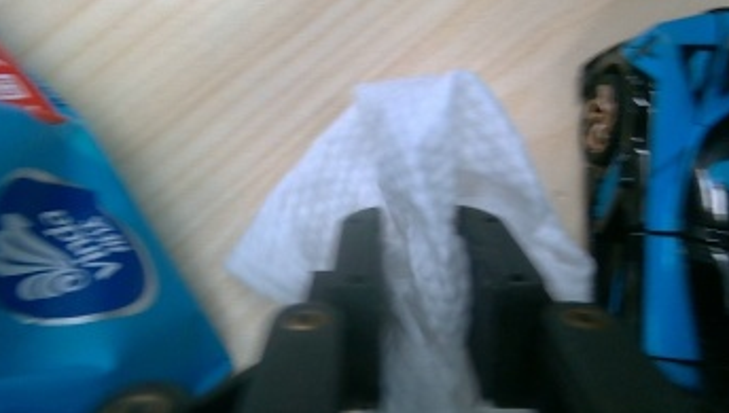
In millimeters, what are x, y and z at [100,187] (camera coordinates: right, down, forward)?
(-58, -4, 102)

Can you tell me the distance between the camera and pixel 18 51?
13.6cm

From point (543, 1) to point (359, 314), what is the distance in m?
0.11

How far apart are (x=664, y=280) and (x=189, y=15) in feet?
0.46

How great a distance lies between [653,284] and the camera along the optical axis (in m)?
0.09

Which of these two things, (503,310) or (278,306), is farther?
(278,306)

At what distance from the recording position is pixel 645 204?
9.3cm

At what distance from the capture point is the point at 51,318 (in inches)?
3.08

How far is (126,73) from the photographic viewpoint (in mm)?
132

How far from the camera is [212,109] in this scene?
0.421 ft

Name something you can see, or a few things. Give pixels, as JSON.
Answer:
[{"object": "white wipe", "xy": [424, 164]}]

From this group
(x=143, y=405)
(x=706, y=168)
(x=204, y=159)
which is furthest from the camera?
(x=204, y=159)

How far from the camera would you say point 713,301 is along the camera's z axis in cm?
8.3

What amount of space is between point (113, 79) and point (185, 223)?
0.05 metres

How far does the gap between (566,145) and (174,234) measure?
0.346ft

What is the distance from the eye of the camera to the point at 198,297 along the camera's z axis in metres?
0.11

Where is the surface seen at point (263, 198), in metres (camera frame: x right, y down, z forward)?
(-0.026, -0.002, 0.120)
